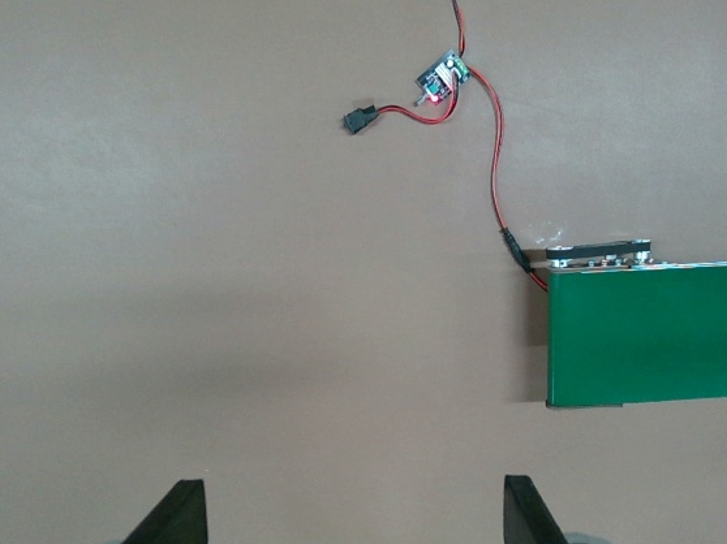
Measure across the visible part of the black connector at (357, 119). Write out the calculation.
True size ~ 3.6 cm
Endpoints: (347, 126), (374, 108)
Apparent size = sqrt((374 - 347)**2 + (126 - 108)**2) = 32 px
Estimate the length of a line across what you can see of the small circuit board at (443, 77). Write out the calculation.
True size ~ 6.2 cm
Endpoints: (417, 100), (462, 61)
Apparent size = sqrt((462 - 417)**2 + (100 - 61)**2) = 60 px
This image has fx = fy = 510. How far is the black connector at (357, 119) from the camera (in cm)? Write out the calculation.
Depth = focal length * true size / apparent size = 510 * 3.6 / 32 = 57.4 cm
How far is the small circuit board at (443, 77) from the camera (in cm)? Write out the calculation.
Depth = focal length * true size / apparent size = 510 * 6.2 / 60 = 52.7 cm
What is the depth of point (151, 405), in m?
0.628
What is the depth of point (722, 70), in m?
0.551
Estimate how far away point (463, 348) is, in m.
0.614
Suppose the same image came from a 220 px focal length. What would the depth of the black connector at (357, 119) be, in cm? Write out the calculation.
Depth = focal length * true size / apparent size = 220 * 3.6 / 32 = 24.8 cm
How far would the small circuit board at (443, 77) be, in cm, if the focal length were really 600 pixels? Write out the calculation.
Depth = focal length * true size / apparent size = 600 * 6.2 / 60 = 62.0 cm
